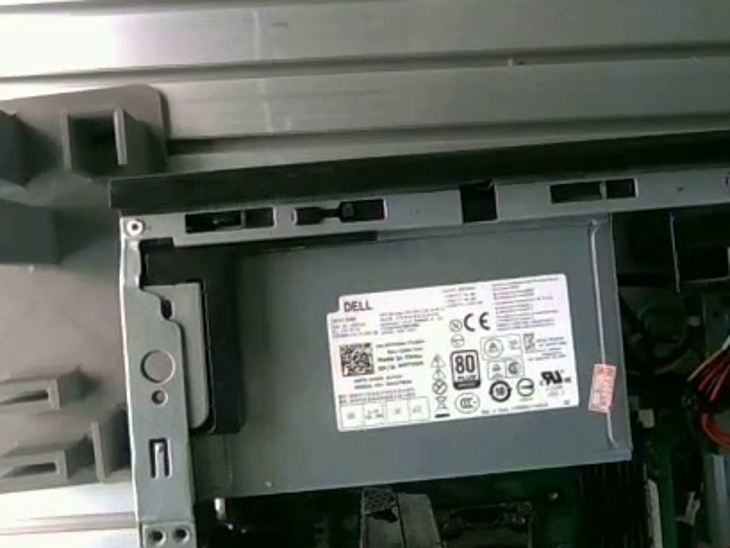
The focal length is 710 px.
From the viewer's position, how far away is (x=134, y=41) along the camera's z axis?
377 millimetres

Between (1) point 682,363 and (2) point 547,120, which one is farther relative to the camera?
(2) point 547,120

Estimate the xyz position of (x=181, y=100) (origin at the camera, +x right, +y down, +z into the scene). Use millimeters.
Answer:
(-100, -94, 378)

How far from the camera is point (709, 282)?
230mm

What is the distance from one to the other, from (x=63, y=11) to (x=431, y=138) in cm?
21.3

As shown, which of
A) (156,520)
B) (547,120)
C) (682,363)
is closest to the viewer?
(156,520)

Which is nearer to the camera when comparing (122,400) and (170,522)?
(170,522)

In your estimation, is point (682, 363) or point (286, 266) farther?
point (682, 363)

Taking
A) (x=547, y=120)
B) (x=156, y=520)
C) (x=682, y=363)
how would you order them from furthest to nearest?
1. (x=547, y=120)
2. (x=682, y=363)
3. (x=156, y=520)

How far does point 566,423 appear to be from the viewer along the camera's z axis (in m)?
0.23

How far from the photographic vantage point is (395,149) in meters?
0.38

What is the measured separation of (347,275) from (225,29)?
217mm

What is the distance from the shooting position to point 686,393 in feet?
1.14

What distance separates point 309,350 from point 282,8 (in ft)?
0.76

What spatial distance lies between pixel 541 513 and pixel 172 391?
234 millimetres

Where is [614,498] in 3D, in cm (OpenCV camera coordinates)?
(12.7, 11.4, 36.5)

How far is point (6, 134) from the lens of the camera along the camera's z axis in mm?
355

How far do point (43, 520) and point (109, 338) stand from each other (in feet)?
0.34

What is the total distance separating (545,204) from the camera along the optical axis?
0.22 metres

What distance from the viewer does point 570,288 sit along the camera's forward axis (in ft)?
0.74

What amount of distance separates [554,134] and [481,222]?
18.9 cm

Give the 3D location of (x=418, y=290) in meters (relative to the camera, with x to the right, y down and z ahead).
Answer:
(0.017, 0.005, 0.224)

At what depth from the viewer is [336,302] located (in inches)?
8.79
